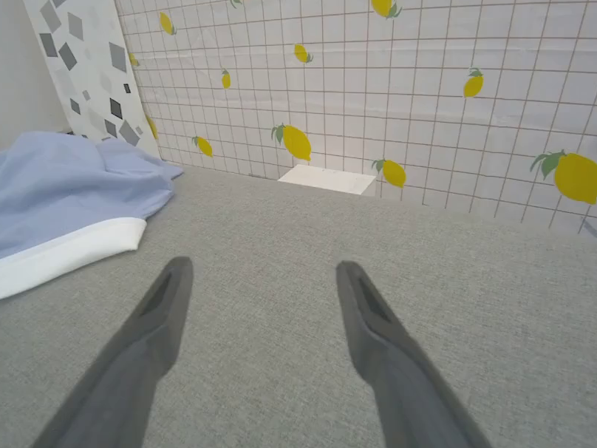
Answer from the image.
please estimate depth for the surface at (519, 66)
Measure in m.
Roughly 0.671 m from the viewpoint.
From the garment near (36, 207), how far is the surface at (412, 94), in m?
Estimated: 0.706 m.
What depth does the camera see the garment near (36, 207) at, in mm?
Around 312 mm.
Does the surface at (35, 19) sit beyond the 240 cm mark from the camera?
nope
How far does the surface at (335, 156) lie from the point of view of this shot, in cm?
About 93.1 cm.
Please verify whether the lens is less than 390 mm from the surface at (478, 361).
yep
